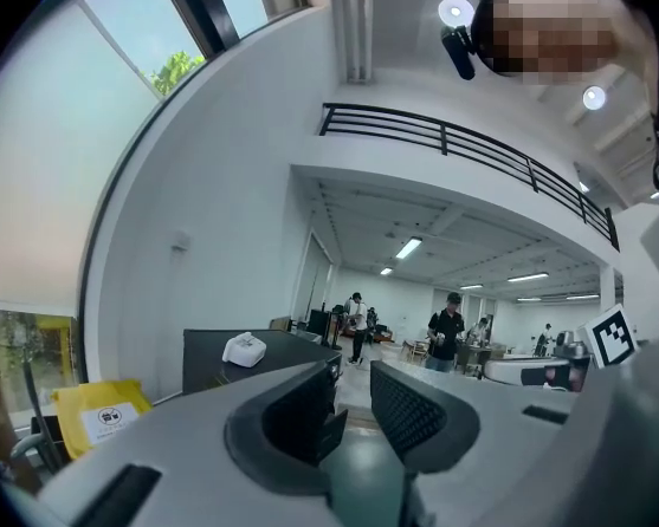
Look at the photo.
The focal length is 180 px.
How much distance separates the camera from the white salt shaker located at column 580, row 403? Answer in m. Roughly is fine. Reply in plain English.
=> I can't spot any white salt shaker.
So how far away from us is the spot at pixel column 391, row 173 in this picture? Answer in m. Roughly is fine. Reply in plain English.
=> Approximately 1.6m.
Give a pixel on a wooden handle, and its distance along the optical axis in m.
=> I'd need a view that shows the wooden handle, and this one doesn't.
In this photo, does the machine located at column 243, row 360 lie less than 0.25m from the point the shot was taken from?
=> nope
